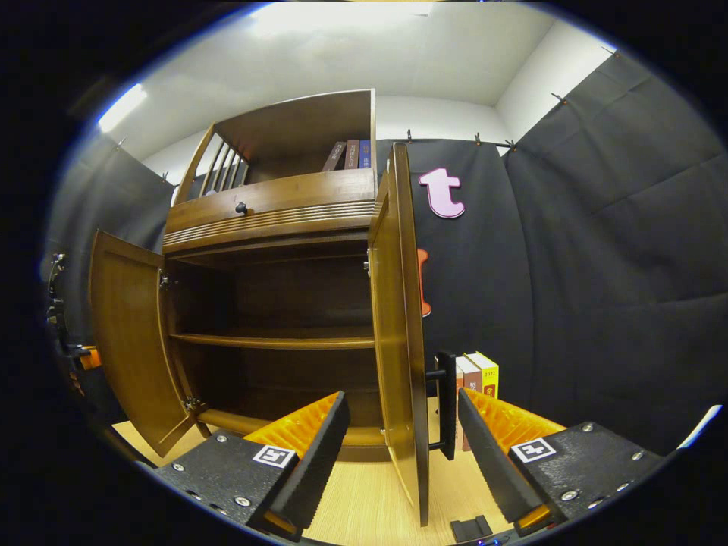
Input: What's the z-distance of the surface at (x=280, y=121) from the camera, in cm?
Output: 68.9 cm
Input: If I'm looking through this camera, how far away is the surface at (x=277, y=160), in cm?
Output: 95.3 cm
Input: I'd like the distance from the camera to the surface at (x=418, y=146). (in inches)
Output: 43.3 in
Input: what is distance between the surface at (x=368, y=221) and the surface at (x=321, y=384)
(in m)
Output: 0.703 m
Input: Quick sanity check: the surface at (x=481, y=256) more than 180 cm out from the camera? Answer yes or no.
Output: no
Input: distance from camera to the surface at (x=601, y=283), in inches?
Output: 20.8 in
